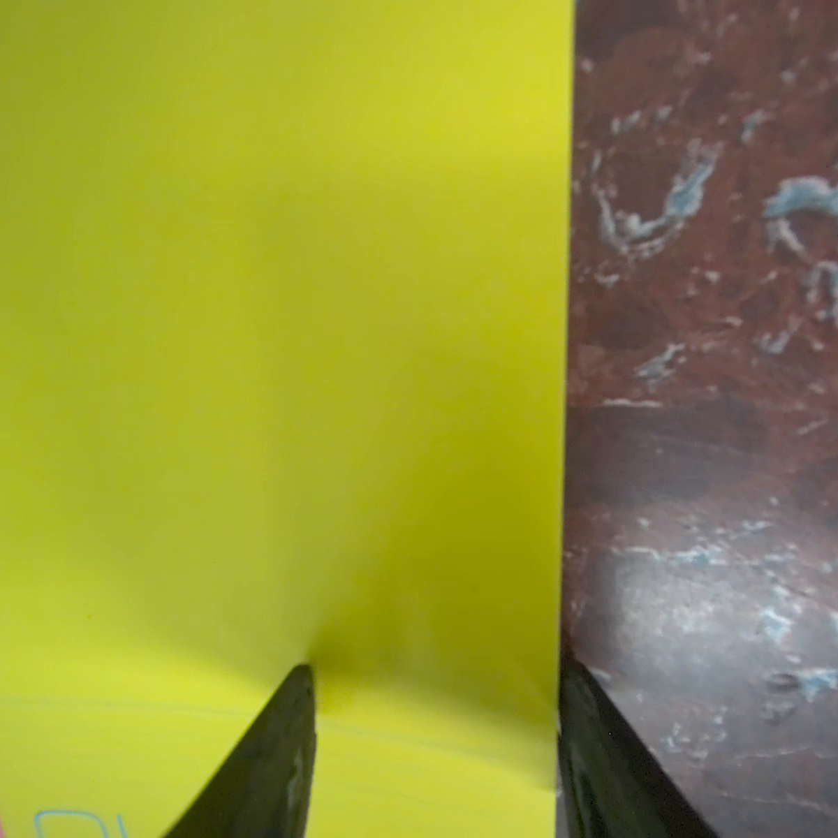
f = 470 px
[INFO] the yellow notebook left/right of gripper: left
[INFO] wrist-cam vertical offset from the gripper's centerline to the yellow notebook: 8 centimeters up
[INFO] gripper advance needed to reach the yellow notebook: 2 centimeters
